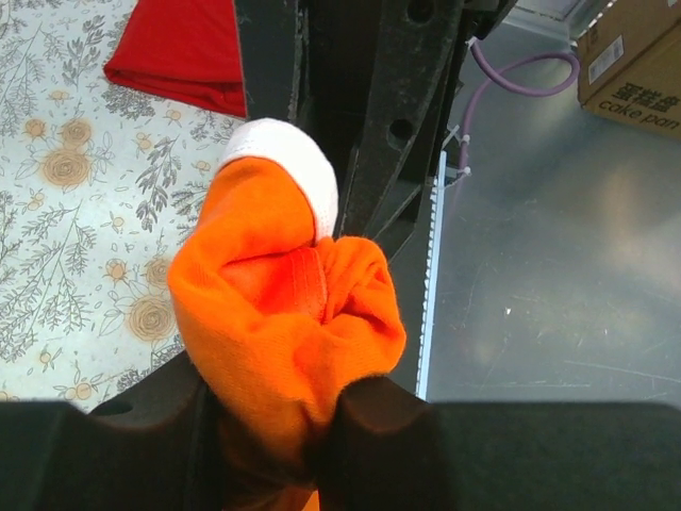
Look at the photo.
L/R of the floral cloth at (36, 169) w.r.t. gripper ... Left
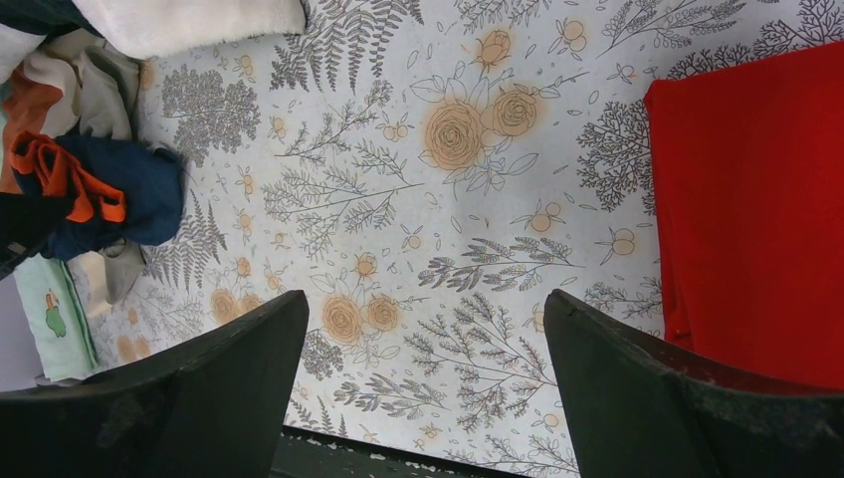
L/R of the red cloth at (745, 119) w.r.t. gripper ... Right
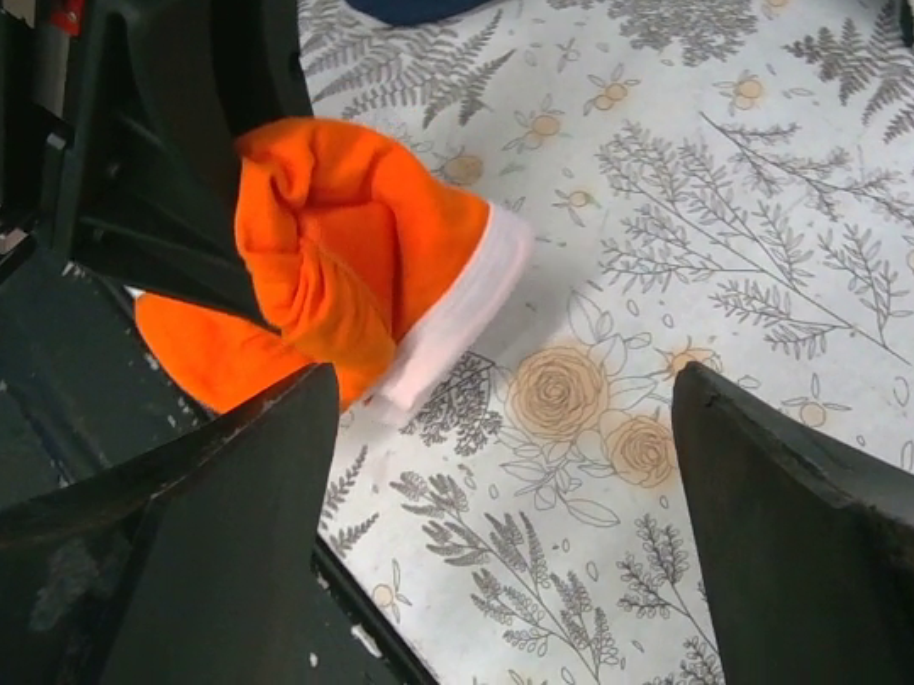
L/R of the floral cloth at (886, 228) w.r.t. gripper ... Right
